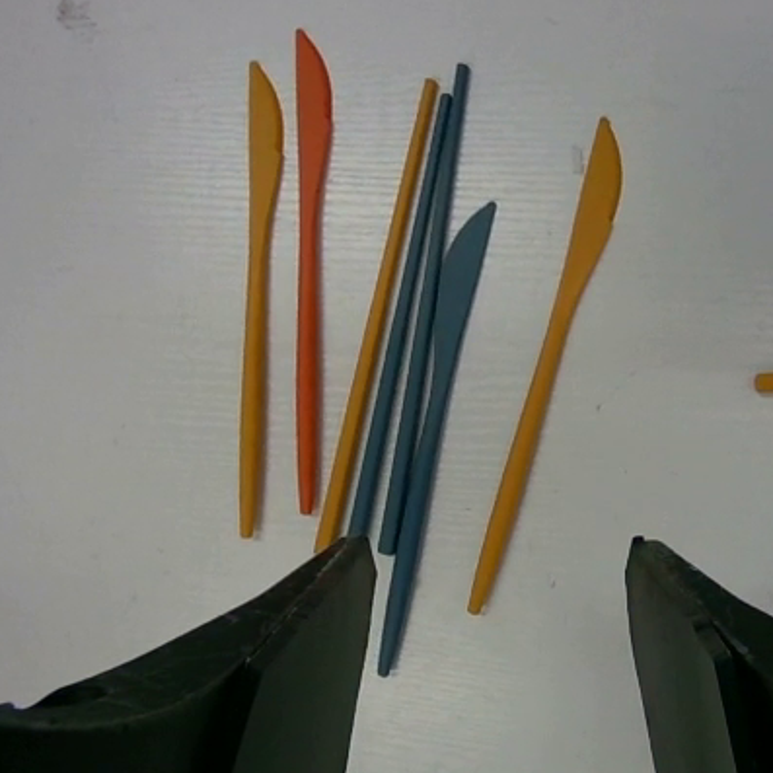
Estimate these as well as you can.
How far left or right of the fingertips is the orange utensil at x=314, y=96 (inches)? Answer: Should be 2.8in left.
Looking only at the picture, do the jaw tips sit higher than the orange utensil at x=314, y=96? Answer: No.
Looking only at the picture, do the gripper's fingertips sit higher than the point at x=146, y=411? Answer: No.
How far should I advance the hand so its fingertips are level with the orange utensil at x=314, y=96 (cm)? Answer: 21.3cm forward.
